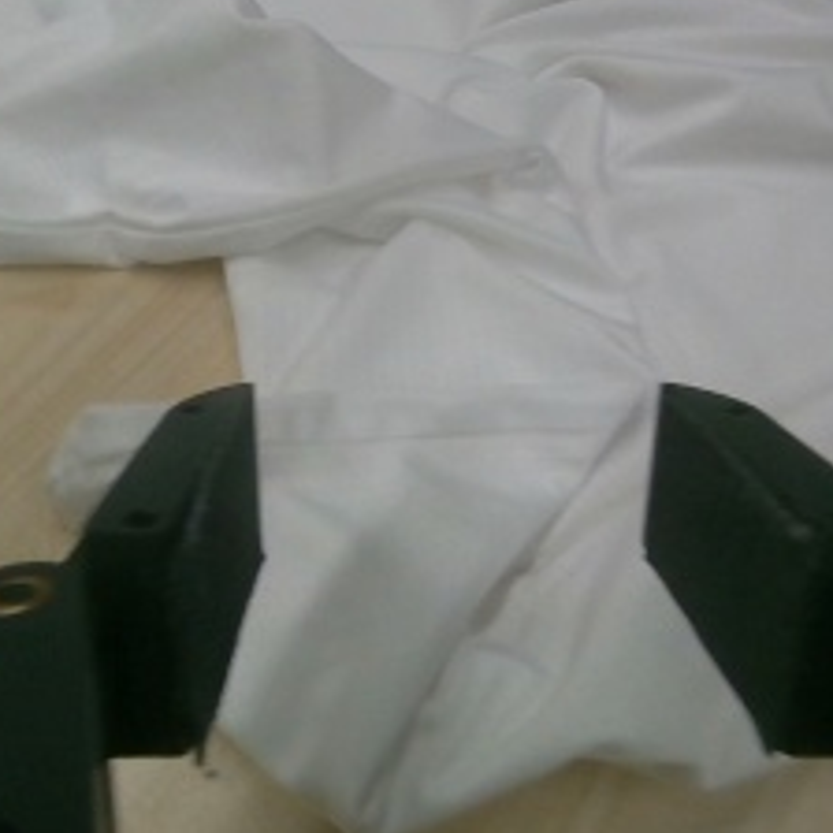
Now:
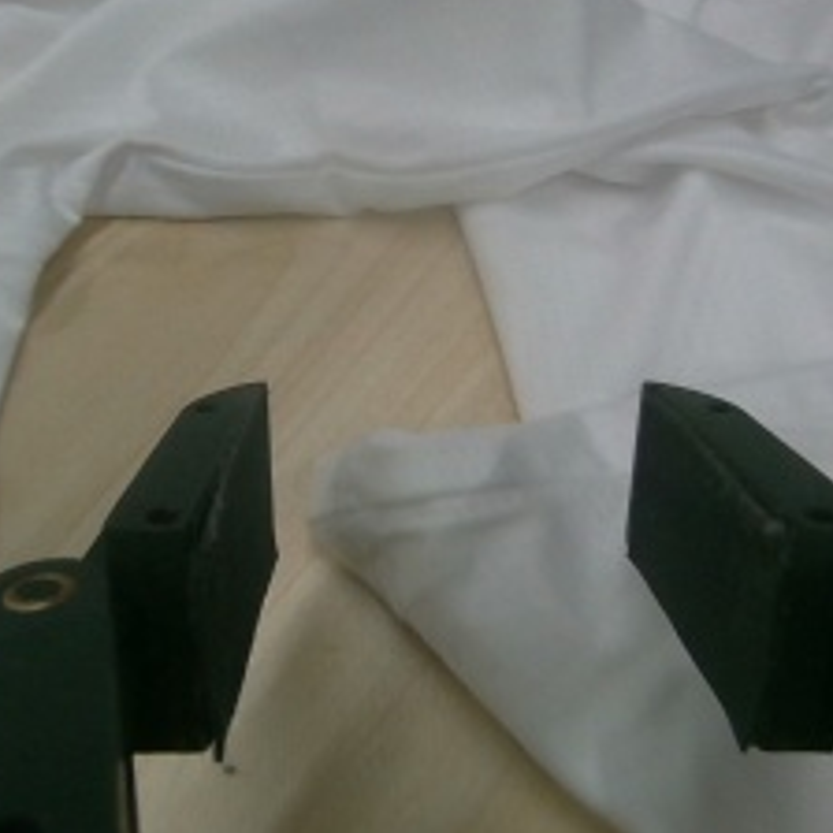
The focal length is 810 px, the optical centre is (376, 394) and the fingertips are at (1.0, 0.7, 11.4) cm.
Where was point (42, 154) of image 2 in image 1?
out of view
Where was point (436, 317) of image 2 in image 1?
[192, 355]
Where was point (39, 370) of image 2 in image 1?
out of view
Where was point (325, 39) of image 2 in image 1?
[114, 110]
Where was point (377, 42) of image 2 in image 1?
[159, 114]
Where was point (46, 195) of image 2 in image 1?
out of view
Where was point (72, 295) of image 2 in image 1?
out of view
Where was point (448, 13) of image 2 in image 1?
[219, 89]
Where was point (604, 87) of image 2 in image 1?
[348, 155]
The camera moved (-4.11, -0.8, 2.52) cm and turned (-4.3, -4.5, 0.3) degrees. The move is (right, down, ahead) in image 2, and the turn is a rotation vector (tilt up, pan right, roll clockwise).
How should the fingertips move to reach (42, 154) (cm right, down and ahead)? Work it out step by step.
Match in image 1: out of view, so can't triangulate
Depth by eye ~ 16.8 cm
Right of the camera = (x - centre x) * depth / focal length = (42 - 376) * 16.8 / 810 = -6.9 cm
Down from the camera = (y - centre y) * depth / focal length = (154 - 394) * 16.8 / 810 = -5.0 cm
From the fingertips = (right, down, depth) - fingertips = (-6.9, -5.0, 16.8) - (1.0, 0.7, 11.4) = (-7.9, -5.7, 5.4) cm
Would the fingertips close on that exact spot? no
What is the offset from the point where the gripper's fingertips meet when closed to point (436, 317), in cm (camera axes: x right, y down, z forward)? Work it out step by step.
Match in image 1: (192, 355)
Lens distortion: small
Without the rotation = (192, 355) rotated by (4.3, 4.5, -0.3) degrees = (257, 296)
Shift in x = 257 - 436 = -179 px
Pixels from centre = 257 - 376 = -119 px
Depth = (focal length * move right - pixels from centre * move ahead) / shift = (810 * (-4.11) - (-119) * 2.52) / (-179) = (-3329.1 - (-299.88)) / (-179) = -3029.22 / (-179) = 16.9 cm
Right of the camera = (x - centre x) * depth / focal length = (436 - 376) * 16.9 / 810 = 1.3 cm
Down from the camera = (y - centre y) * depth / focal length = (317 - 394) * 16.9 / 810 = -1.6 cm
From the fingertips = (right, down, depth) - fingertips = (1.3, -1.6, 16.9) - (1.0, 0.7, 11.4) = (0.3, -2.3, 5.5) cm
Would the fingertips close on that exact spot? no
